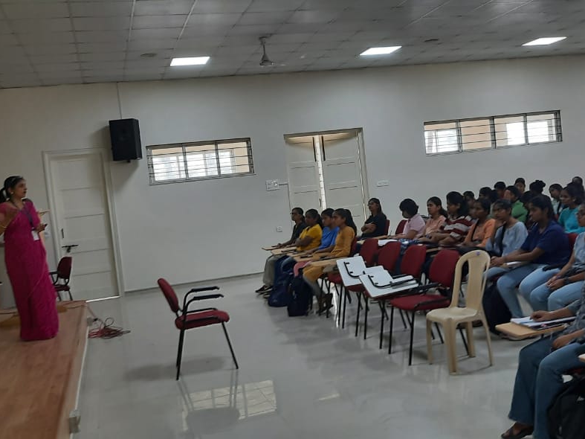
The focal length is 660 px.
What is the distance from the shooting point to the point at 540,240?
5202 mm

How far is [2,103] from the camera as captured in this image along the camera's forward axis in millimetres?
9699

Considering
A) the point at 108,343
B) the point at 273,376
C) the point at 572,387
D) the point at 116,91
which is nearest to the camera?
the point at 572,387

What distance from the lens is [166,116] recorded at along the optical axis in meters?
10.2

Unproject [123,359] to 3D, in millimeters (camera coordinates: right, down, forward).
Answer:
(-1510, 1257, 6003)

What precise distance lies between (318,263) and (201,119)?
430 cm

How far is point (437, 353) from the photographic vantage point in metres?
5.04

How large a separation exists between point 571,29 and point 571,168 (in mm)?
3033

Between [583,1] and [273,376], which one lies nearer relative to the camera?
[273,376]

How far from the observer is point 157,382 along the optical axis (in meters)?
5.16

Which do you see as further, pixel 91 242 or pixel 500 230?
pixel 91 242

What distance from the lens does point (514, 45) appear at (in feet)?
32.8

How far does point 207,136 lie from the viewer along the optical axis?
33.7 feet

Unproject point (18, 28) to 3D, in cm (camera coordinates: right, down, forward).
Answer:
(-269, -188, 664)

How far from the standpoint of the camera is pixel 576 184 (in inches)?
276

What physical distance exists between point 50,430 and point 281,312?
4.04 metres

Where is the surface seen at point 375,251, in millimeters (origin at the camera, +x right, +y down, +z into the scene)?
(841, 326, 6647)

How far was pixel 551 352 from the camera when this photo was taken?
3238mm

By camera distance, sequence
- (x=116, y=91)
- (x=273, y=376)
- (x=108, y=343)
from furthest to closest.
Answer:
(x=116, y=91) → (x=108, y=343) → (x=273, y=376)

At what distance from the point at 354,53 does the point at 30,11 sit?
15.5 ft

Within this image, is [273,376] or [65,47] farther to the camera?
[65,47]

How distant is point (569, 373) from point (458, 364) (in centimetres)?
164

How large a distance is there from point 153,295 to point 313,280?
3.72 metres
